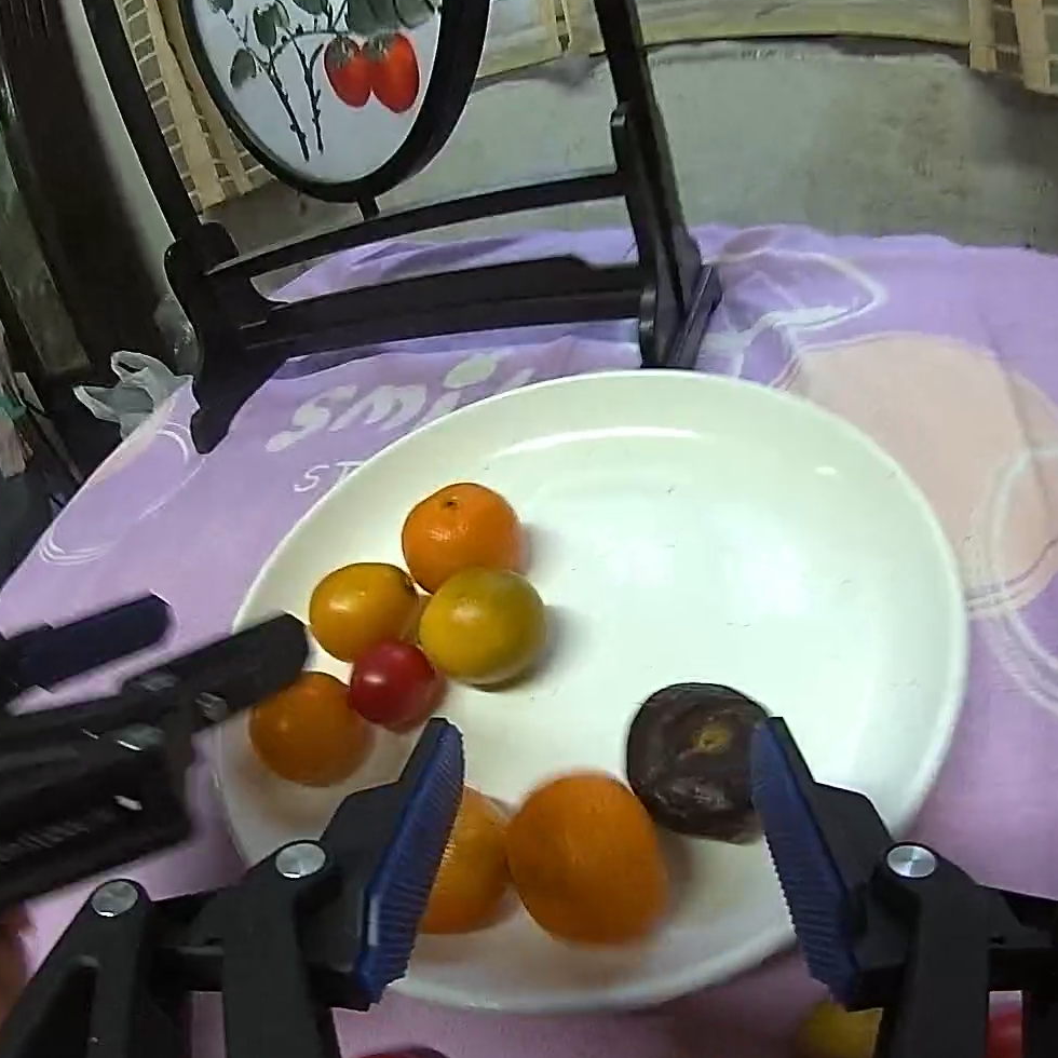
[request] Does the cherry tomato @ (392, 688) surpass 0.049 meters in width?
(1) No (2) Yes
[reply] (1)
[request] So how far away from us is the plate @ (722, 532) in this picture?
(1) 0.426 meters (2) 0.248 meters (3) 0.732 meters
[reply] (2)
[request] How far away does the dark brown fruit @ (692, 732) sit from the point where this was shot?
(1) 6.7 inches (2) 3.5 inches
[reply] (1)
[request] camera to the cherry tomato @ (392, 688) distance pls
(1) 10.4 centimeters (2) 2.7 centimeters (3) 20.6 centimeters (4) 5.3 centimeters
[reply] (3)
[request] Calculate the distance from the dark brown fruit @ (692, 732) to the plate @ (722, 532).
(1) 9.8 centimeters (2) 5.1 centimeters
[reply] (1)
